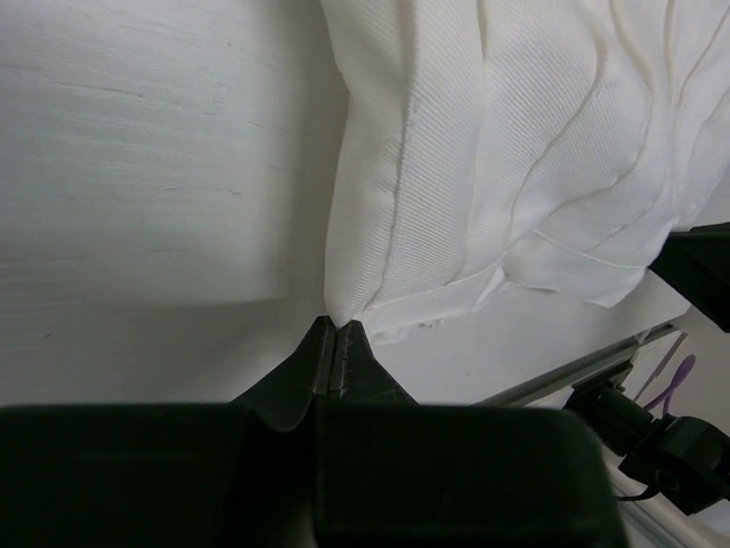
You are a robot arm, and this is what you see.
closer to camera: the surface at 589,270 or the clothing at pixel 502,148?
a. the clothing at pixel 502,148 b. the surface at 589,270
a

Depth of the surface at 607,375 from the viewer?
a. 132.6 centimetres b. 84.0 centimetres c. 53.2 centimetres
c

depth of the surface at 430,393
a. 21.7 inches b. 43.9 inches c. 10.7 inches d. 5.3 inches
c

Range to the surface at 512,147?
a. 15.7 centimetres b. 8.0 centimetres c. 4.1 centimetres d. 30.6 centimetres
a

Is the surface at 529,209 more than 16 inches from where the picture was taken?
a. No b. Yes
a

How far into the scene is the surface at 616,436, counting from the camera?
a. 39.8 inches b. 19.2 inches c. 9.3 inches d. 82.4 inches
b

